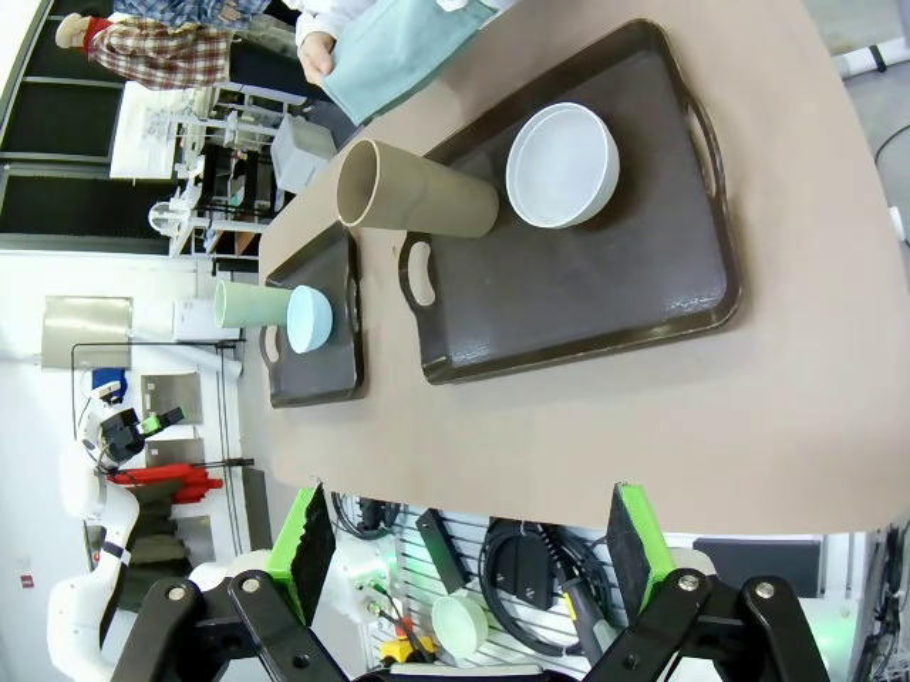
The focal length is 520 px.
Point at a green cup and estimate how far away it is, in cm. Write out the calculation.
Pixel: (242, 304)
Opposite edges: (253, 286), (253, 326)
Apparent size = 326 - 286 = 40 px
True size ≈ 7.2 cm
Distance = focal length * true size / apparent size = 520 * 7.2 / 40 = 93.6 cm
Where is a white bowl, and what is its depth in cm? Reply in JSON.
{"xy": [563, 155], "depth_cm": 46.9}
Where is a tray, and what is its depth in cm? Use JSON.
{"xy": [646, 273], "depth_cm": 42.0}
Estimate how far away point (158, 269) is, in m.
3.62
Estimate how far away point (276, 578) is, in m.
0.10
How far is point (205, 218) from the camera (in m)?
2.66
